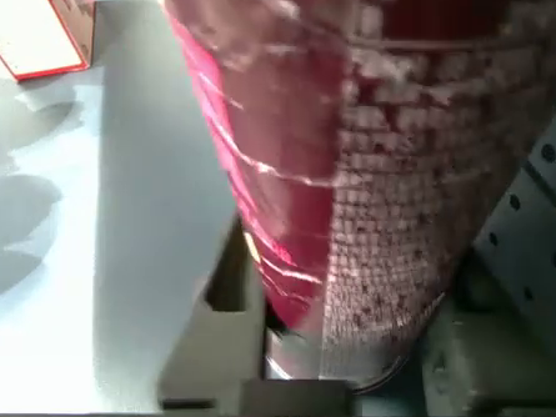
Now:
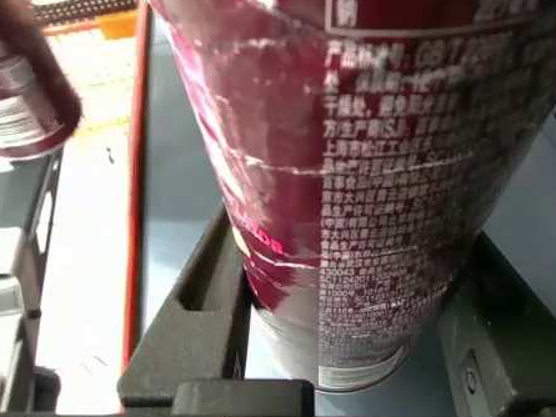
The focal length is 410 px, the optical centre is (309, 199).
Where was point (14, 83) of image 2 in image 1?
out of view
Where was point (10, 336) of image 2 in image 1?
out of view
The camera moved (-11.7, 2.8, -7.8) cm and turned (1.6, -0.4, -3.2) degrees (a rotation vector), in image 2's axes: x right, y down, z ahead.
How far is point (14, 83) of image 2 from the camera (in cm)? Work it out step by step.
Match in image 1: out of view, so can't triangulate
Estimated depth ≈ 19.5 cm
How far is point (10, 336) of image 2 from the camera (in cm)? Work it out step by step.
Match in image 1: out of view, so can't triangulate
Estimated depth ≈ 35.5 cm
